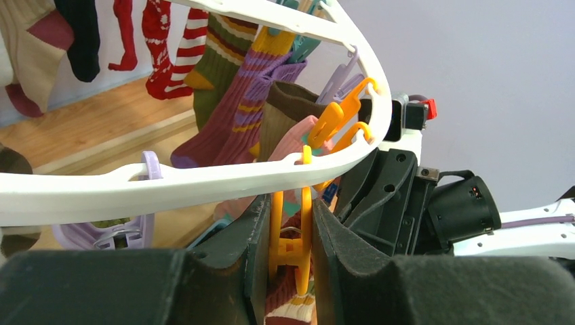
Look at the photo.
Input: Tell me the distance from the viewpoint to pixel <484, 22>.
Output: 53.5 centimetres
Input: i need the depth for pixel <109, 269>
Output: 3.2 centimetres
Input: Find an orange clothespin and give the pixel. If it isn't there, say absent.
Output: <291, 252>
